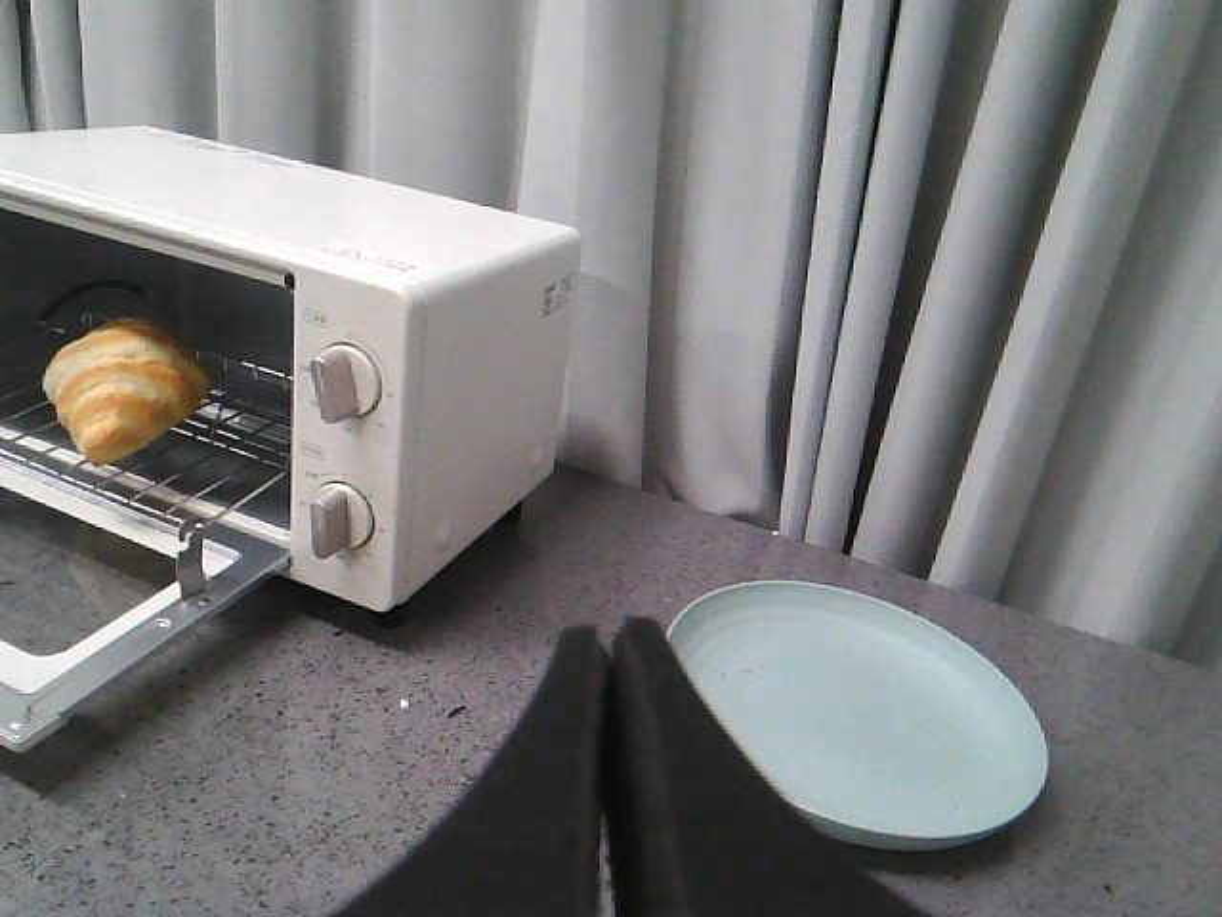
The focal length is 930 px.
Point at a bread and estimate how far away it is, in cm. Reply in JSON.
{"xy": [121, 383], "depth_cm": 50.8}
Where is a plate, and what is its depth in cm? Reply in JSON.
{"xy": [871, 717], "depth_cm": 51.8}
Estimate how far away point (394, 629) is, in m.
0.53
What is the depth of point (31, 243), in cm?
61.7
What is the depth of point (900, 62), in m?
0.59
